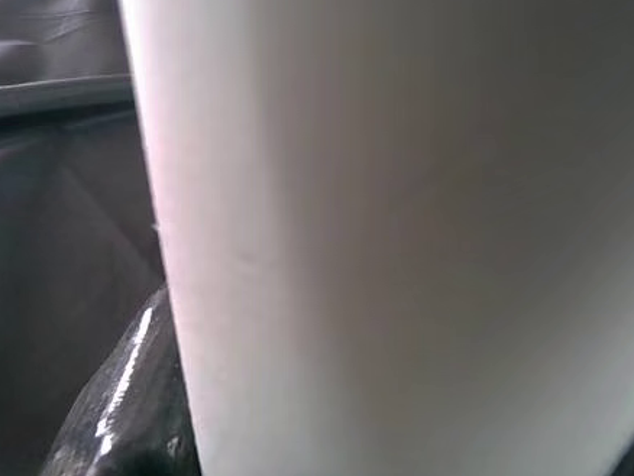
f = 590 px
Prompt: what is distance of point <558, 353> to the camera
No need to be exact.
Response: It's 2 inches away.

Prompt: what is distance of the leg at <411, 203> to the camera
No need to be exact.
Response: It's 2 inches away.

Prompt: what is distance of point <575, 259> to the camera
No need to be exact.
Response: It's 2 inches away.

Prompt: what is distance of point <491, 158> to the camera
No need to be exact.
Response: It's 2 inches away.

